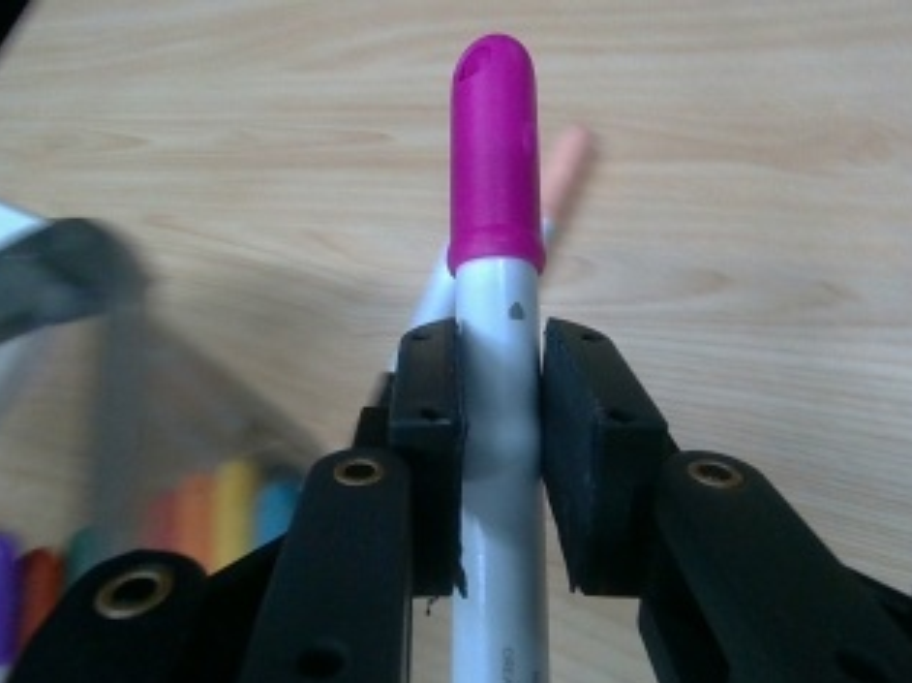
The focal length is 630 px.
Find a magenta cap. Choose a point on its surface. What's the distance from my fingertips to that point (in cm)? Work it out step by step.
Where the fingertips would meet: at (487, 385), depth ~ 11.2 cm
Magenta cap: at (492, 161), depth ~ 10.6 cm
Forward = object depth - fingertip depth = 10.6 - 11.2 = -0.6 cm
Right of the fingertips ~ 0.0 cm
Down from the fingertips ~ -3.8 cm
Distance = sqrt(forward**2 + right**2 + down**2) = sqrt((-0.6)**2 + 0.0**2 + (-3.8)**2) = 3.8 cm
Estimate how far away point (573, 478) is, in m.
0.08
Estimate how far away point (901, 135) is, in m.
0.22
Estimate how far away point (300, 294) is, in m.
0.29
